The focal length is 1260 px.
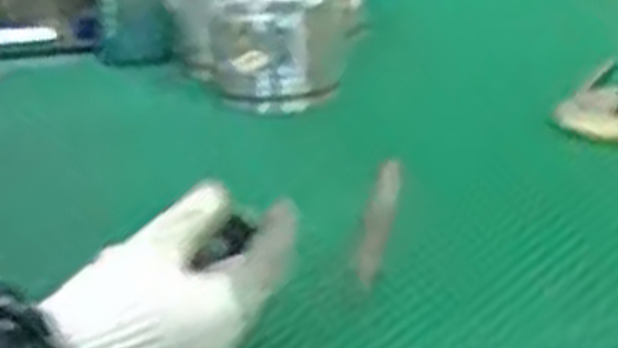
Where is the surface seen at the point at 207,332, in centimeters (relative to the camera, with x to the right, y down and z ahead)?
(-5.0, 7.7, 62.0)

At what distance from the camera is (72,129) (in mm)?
1199

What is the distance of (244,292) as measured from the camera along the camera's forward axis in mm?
628

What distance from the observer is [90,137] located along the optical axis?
120.2 centimetres

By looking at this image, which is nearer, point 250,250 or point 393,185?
point 250,250

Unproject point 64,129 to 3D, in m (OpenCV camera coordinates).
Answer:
(-0.235, -0.043, 1.197)

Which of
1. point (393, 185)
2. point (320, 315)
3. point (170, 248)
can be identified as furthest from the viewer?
point (393, 185)

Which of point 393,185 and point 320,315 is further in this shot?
point 393,185

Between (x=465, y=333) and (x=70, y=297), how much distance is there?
0.732 ft

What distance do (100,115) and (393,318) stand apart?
0.58 m

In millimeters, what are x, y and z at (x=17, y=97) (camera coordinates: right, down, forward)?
(-284, -74, 1209)

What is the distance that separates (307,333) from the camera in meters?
0.68

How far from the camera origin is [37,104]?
3.948 feet

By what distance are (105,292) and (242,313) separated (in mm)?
73

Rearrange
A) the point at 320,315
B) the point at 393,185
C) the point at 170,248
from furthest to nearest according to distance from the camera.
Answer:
the point at 393,185, the point at 320,315, the point at 170,248

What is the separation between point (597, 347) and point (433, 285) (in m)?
0.11

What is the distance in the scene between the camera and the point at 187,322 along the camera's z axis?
0.61 metres

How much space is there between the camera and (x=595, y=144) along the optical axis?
95.3 cm

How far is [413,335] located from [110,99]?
600mm

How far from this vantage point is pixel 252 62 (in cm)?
106.2

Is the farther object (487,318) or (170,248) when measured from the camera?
(487,318)

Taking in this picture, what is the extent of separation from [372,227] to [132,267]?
0.838 ft

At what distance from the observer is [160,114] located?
3.979 feet
